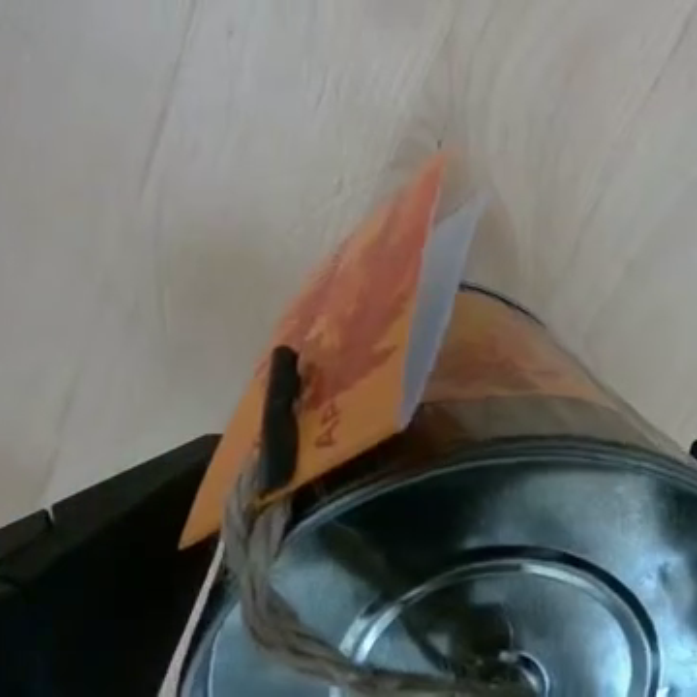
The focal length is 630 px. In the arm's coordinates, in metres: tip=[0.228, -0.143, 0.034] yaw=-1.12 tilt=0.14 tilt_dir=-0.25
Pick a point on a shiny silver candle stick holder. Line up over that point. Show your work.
Shiny silver candle stick holder: at (550, 523)
Going straight down, the gripper lands at: (456, 464)
Error right in the picture ≈ 0.004 m
Error up in the picture ≈ 0.008 m (as if seen from straight overhead; perspective puts the point's pixel below the landing spot)
Picture right, in the arm's axes = (cos(yaw), sin(yaw)) = (cos(-1.12), sin(-1.12)) = (0.436, -0.900)
Picture up, in the arm's axes = (-sin(yaw), cos(yaw)) = (0.900, 0.436)
Move = error right * picture right + error up * picture up = 0.004 * (0.436, -0.900) + 0.008 * (0.900, 0.436) = (0.009, 0.000) m
Goal = tip + move = (0.228, -0.143) + (0.009, 0.000) = (0.237, -0.143) m
Length of the move = sqrt(0.009^2 + 0.000^2) = 0.009 m
Lined up to begin with (within 0.02 m)? 0.009 < 0.02, so yes
